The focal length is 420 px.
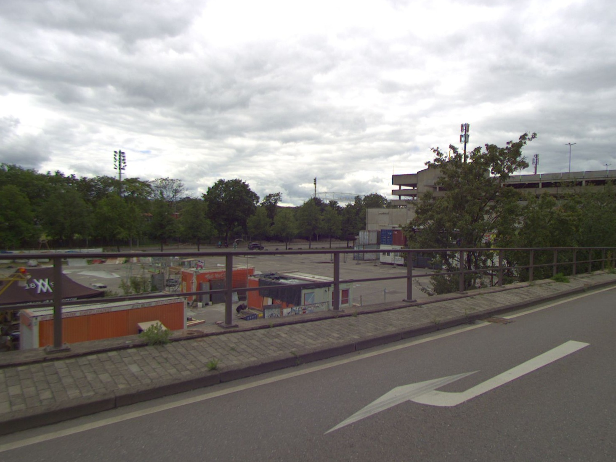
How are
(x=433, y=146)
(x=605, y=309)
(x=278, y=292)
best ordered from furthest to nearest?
(x=278, y=292) > (x=433, y=146) > (x=605, y=309)

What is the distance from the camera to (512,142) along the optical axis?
17952mm

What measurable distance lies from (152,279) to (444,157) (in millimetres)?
28387

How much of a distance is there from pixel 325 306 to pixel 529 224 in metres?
12.7

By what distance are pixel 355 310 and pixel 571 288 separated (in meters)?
20.0

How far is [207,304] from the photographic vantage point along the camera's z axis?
34473 mm

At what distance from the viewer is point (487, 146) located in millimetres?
18035

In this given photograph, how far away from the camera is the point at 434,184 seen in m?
17.1

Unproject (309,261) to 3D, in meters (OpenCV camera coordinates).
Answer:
(0.24, 5.19, 72.73)

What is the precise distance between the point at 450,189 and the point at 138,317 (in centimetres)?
1415

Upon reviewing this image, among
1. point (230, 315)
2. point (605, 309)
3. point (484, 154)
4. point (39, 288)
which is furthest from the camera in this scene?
point (230, 315)

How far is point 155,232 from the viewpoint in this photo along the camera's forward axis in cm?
7964

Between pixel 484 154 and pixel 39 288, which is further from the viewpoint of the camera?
pixel 39 288

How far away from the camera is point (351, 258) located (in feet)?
261

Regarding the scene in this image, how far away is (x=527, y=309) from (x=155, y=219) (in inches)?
3093

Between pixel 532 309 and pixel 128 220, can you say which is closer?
pixel 532 309

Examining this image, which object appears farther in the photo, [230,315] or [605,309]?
[230,315]

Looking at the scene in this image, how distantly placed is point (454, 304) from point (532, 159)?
11892mm

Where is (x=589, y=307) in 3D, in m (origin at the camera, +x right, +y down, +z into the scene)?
(6.27, 1.63, 9.06)

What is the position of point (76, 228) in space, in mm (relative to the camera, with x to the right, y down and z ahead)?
(-37401, -412, 68852)

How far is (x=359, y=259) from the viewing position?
254ft

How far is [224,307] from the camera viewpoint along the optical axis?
33217mm

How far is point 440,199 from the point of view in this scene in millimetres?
16162
